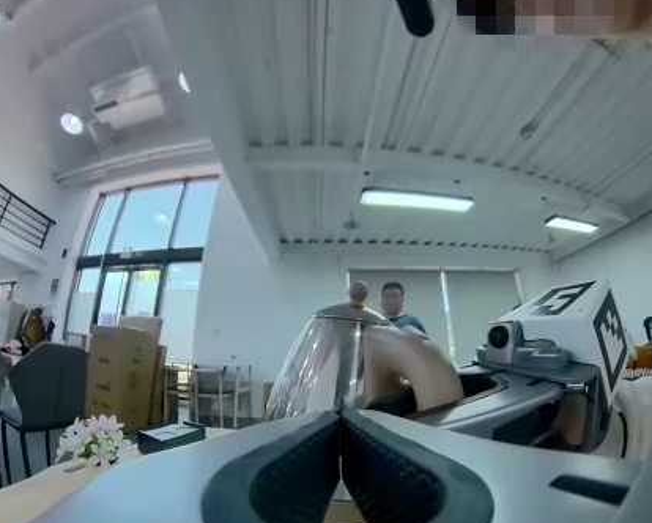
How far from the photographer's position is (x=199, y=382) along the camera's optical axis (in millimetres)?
2421

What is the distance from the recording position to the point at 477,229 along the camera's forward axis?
11.474 ft

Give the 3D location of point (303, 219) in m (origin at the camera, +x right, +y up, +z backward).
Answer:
(-0.324, 0.599, -3.389)

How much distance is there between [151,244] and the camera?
3849 mm

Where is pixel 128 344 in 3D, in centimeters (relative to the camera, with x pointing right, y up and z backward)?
(-199.7, -77.3, -189.8)

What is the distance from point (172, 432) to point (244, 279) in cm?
297.6

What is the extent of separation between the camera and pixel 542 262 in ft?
13.89

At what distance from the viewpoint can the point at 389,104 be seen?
67.88 inches

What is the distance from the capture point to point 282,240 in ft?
12.88

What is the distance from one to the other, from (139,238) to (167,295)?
1.39 m

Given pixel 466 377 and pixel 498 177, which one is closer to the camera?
pixel 466 377

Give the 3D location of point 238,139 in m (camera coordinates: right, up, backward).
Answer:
(-0.708, 1.011, -1.817)

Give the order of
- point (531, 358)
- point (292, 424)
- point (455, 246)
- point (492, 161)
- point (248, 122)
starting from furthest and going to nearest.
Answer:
1. point (455, 246)
2. point (492, 161)
3. point (248, 122)
4. point (531, 358)
5. point (292, 424)

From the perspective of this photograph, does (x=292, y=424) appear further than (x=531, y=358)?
No

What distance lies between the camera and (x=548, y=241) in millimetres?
3620

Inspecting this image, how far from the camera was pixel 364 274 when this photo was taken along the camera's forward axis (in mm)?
3965

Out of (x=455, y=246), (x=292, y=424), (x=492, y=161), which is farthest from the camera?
(x=455, y=246)

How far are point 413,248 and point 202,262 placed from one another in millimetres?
3563

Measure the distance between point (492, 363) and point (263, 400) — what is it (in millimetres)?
3542

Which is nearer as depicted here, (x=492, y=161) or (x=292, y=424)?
(x=292, y=424)

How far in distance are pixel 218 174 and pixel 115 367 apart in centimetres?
370.8

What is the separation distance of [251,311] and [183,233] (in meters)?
1.96

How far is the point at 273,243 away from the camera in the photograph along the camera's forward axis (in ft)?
11.19
